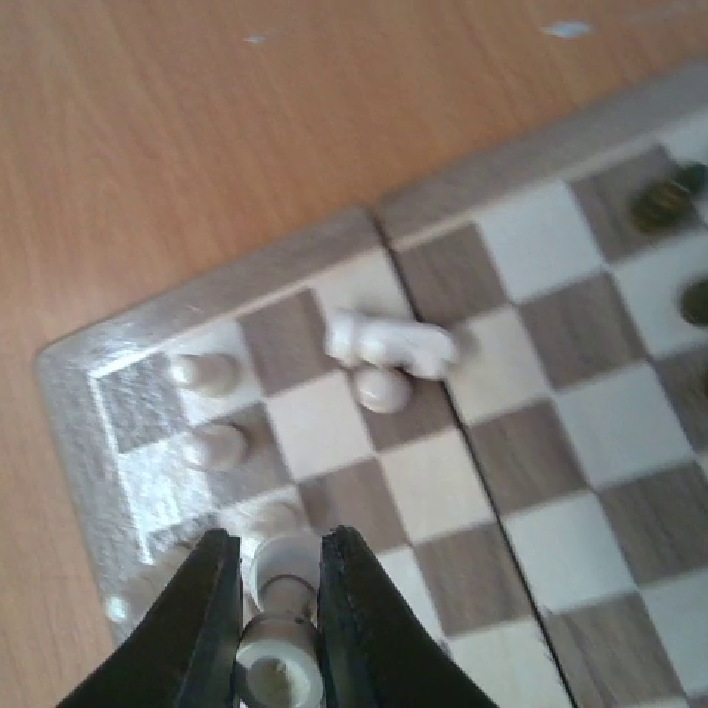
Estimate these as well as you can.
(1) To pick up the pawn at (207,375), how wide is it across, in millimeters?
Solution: 13 mm
